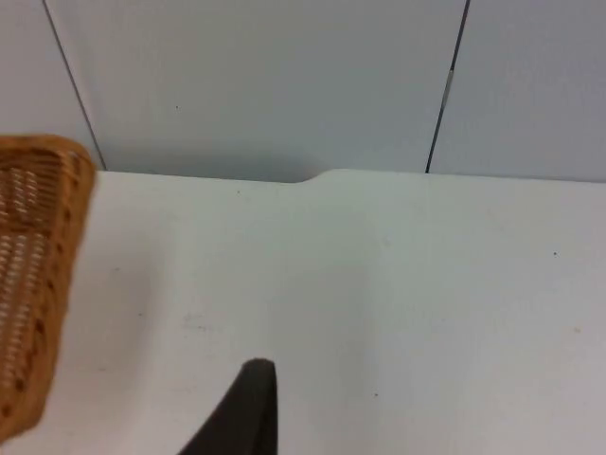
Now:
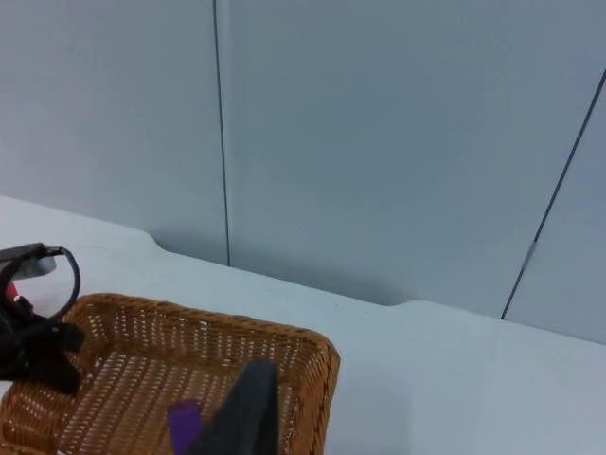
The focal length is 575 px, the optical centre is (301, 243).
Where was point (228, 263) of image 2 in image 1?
[104, 171]
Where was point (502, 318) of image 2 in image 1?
[427, 172]
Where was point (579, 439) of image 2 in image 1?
[527, 286]
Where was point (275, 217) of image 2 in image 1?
[141, 101]
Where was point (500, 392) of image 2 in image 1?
[435, 253]
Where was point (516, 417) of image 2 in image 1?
[456, 276]
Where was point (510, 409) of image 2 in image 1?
[449, 269]
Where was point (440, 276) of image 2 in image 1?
[351, 136]
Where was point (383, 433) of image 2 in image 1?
[311, 326]
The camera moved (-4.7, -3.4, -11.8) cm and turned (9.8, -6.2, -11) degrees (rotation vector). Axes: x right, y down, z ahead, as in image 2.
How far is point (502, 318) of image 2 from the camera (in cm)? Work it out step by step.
Match in image 1: (427, 172)
Lens distortion: small
Corrected for the turn = (427, 172) rotated by (-9.8, 6.2, 11) degrees = (496, 302)
Parallax in y = 302 - 318 = -16 px
Pixels from centre = 302 - 243 = 59 px
Depth = (focal length * move down - pixels from centre * move ahead) / parallax = (575 * (-3.4) - 59 * (-11.8)) / (-16) = (-1955 - (-696.2)) / (-16) = -1258.8 / (-16) = 78.7 cm
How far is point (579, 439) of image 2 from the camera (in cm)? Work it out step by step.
Match in image 1: (527, 286)
Lens distortion: small
Corrected for the turn = (527, 286) rotated by (-9.8, 6.2, 11) degrees = (588, 445)
Parallax in x = 588 - 579 = 9 px, too small to triangulate
Depth by eye ~ 65.5 cm
